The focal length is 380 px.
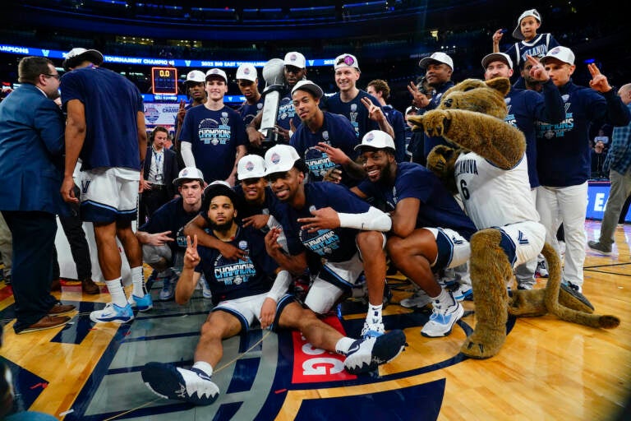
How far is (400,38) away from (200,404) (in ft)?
79.8

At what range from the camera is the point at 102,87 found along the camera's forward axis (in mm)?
2766

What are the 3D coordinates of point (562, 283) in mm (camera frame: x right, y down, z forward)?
(1949, 574, 2996)

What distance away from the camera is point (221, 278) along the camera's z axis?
2666mm

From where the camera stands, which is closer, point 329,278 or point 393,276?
point 329,278

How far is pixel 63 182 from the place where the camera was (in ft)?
8.82

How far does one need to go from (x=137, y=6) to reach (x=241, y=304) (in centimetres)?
2401

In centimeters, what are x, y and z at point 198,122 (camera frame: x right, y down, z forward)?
(-113, -84, 365)

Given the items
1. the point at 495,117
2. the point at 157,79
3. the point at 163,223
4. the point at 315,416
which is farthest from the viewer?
the point at 157,79

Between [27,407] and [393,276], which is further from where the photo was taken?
[393,276]

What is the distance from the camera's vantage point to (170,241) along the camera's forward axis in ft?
11.1

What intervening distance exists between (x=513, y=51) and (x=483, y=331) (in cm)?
340

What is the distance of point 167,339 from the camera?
261 centimetres

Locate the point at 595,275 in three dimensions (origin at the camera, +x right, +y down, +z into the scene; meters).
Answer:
(2.79, 0.65, 3.78)

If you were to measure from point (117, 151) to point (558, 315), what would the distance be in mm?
3352

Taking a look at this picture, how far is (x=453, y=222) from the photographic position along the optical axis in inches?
108

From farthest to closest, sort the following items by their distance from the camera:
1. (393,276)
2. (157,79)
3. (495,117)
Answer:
(157,79) → (393,276) → (495,117)

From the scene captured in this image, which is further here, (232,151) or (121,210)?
(232,151)

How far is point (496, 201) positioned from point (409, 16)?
19.7 meters

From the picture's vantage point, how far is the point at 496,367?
79.3 inches

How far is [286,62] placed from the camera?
382cm

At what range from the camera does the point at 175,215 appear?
134 inches

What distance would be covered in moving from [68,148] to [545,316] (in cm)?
358
